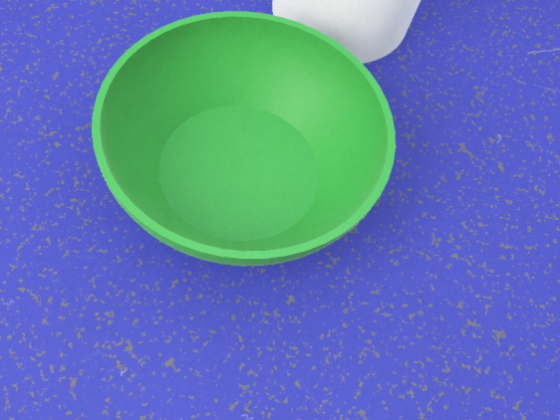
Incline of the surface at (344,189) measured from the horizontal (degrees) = 48
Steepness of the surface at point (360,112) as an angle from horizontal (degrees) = 63
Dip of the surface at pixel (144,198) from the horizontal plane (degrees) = 47
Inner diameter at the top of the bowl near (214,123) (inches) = 5.5
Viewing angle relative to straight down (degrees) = 31
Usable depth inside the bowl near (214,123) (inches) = 1.6
